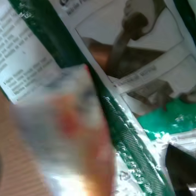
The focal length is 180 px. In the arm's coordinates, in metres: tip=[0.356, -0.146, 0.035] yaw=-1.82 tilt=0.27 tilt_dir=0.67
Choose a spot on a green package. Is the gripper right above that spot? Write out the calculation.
Green package: at (133, 71)
Spot straight below the gripper: (82, 148)
Error right in the picture ≈ 0.026 m
Error up in the picture ≈ 0.047 m
Picture right, in the arm's axes = (cos(yaw), sin(yaw)) = (cos(-1.82), sin(-1.82)) = (-0.247, -0.969)
Picture up, in the arm's axes = (-sin(yaw), cos(yaw)) = (0.969, -0.247)
Move = error right × picture right + error up × picture up = 0.026 × (-0.247, -0.969) + 0.047 × (0.969, -0.247) = (0.039, -0.037) m
Goal = tip + move = (0.356, -0.146) + (0.039, -0.037) = (0.395, -0.183) m
Distance to move = √(0.039² + (-0.037)²) = 0.054 m
Lined up (within 0.02 m)? 0.054 ≥ 0.02, so no
